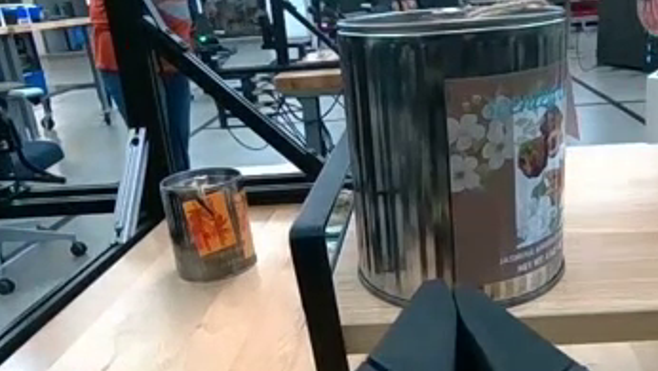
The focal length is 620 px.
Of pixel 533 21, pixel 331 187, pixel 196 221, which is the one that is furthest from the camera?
pixel 196 221

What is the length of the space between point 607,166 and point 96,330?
416mm

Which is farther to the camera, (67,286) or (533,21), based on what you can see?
(67,286)

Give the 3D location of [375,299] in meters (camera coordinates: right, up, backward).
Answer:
(0.016, -0.038, -0.206)

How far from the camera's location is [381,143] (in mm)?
186

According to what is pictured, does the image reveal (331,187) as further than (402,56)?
Yes

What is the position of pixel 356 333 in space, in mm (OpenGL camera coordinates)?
(9, -47, -193)

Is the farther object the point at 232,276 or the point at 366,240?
the point at 232,276

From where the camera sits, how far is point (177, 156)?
80.7cm

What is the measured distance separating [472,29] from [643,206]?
146 mm

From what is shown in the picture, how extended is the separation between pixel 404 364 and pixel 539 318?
127 millimetres

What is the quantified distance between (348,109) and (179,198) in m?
0.392

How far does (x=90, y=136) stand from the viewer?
416.6 centimetres

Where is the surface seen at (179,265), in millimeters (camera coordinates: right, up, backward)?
(-138, -75, -595)

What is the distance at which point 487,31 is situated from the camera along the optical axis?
0.538 ft

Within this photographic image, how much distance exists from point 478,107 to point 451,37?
0.021 m

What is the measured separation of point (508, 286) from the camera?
188 millimetres

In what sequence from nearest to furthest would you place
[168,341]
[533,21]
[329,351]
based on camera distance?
[533,21], [329,351], [168,341]

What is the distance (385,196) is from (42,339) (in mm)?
427

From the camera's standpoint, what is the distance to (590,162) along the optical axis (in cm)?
32.6

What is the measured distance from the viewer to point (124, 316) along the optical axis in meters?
0.543

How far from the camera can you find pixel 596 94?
454.1cm

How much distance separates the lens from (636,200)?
0.873 ft
